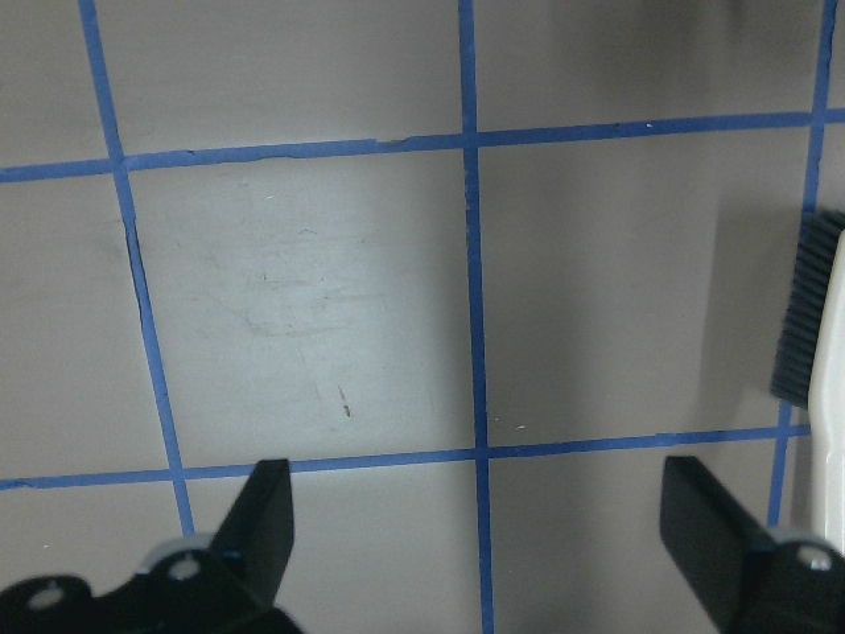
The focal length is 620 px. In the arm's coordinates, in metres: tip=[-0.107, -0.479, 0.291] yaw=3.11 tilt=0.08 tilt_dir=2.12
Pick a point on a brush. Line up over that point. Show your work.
Brush: pixel (808, 379)
Spot straight below the gripper: (441, 260)
Offset right in the picture ≈ 0.281 m
Offset up in the picture ≈ -0.099 m
Picture right, in the arm's axes = (cos(yaw), sin(yaw)) = (cos(3.11), sin(3.11)) = (-1.000, 0.032)
Picture up, in the arm's axes = (-sin(yaw), cos(yaw)) = (-0.032, -1.000)
Move = offset right × picture right + offset up × picture up = 0.281 × (-1.000, 0.032) + (-0.099) × (-0.032, -1.000) = (-0.278, 0.108) m
Goal = tip + move = (-0.107, -0.479) + (-0.278, 0.108) = (-0.385, -0.371) m
Length of the move = √((-0.278)² + 0.108²) = 0.298 m
Lined up to begin with (within 0.02 m)? 0.298 ≥ 0.02, so no
